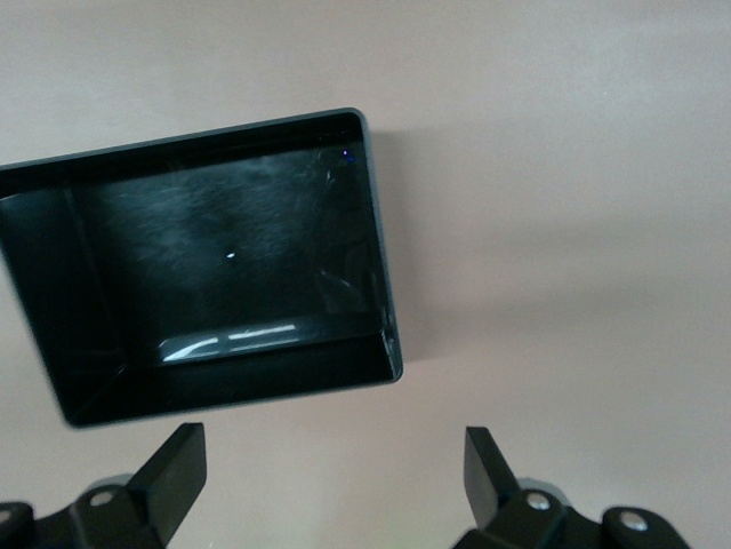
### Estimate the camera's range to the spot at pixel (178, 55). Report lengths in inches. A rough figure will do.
16 inches

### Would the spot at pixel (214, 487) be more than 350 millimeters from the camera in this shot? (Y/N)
Y

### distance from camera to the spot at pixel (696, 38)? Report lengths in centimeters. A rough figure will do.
42 centimeters

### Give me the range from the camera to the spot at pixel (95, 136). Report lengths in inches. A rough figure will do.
17 inches

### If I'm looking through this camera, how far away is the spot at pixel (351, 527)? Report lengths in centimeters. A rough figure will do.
56 centimeters

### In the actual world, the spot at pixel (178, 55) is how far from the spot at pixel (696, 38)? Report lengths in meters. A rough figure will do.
0.49 meters

